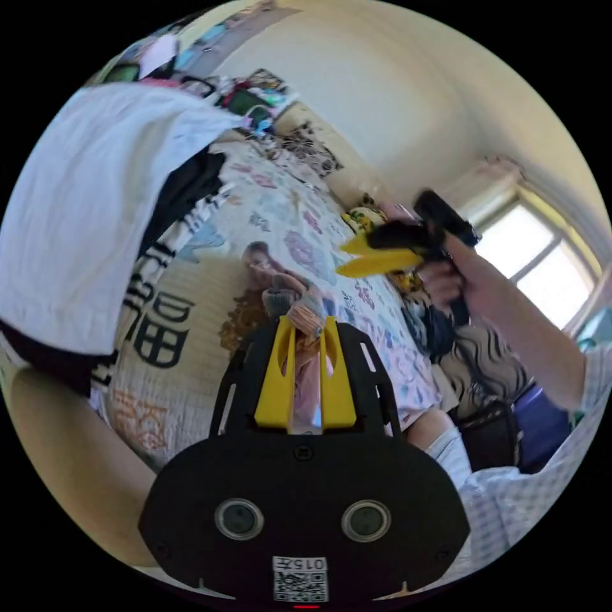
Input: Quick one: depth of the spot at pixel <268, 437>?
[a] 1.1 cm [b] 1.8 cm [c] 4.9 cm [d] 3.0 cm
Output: c
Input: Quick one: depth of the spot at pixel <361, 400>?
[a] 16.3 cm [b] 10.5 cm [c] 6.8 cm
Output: c
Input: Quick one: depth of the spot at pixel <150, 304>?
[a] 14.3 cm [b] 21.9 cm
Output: a
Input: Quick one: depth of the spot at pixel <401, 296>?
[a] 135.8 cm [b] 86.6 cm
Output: a
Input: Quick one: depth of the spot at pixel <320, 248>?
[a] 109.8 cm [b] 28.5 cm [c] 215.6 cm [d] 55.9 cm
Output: d
